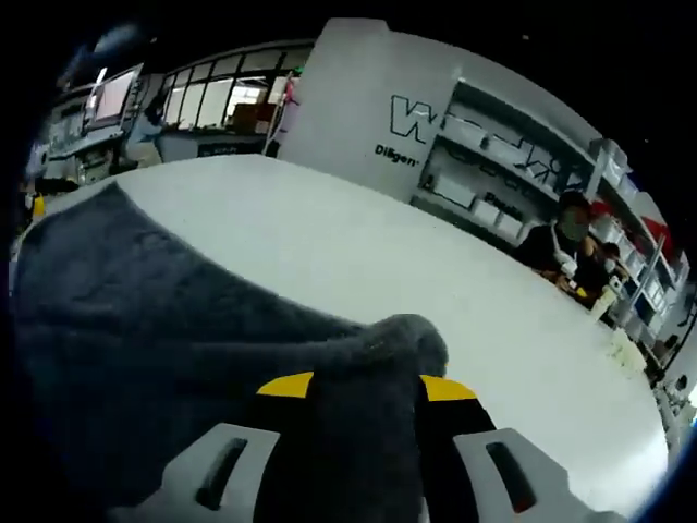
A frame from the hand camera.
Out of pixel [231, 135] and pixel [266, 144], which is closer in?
pixel [231, 135]
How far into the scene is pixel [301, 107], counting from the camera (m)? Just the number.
2.08
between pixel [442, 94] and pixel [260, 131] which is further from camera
pixel [260, 131]
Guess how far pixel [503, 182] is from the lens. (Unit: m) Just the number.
1.98
